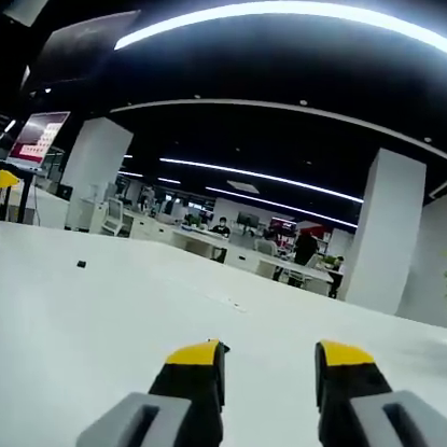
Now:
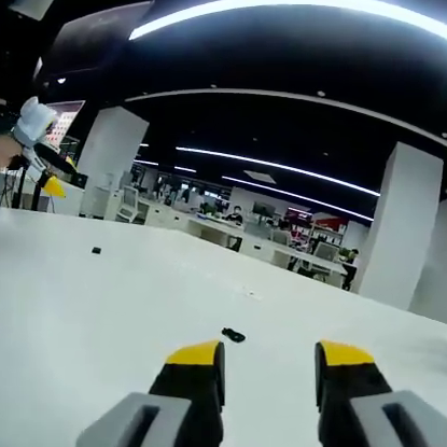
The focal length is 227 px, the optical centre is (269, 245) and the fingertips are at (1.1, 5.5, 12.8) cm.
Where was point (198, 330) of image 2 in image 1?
[190, 335]
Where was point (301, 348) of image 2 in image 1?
[290, 356]
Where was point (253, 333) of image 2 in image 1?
[241, 344]
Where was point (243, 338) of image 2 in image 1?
[229, 350]
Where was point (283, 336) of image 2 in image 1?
[272, 345]
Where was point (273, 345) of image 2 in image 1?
[264, 354]
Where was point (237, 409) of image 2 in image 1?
[235, 411]
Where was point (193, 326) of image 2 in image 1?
[184, 332]
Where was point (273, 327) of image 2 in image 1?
[263, 337]
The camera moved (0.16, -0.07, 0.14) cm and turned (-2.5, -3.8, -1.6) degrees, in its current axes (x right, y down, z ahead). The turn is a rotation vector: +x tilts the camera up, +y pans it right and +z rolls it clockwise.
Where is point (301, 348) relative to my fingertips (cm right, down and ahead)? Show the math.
Match in image 1: (290, 356)
Lens distortion: too large to triangulate
Depth by eye ≈ 31.9 cm
Right of the camera ≈ 4.8 cm
Down from the camera ≈ 15.8 cm
From the fingertips = (right, down, depth) - fingertips = (4.8, 15.8, 31.9) - (1.1, 5.5, 12.8) = (3.7, 10.3, 19.1) cm
Between the fingers? no
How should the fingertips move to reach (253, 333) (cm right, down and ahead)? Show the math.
Match in image 1: (241, 344)
Lens distortion: small
With the camera's turn undone = (241, 344) rotated by (2.5, 3.8, 1.6) degrees = (254, 331)
Shift in y = 331 - 333 = -2 px, too small to triangulate
Depth by eye ≈ 32.6 cm
Right of the camera ≈ -2.4 cm
Down from the camera ≈ 13.4 cm
From the fingertips = (right, down, depth) - fingertips = (-2.4, 13.4, 32.6) - (1.1, 5.5, 12.8) = (-3.5, 7.9, 19.8) cm
Between the fingers? no
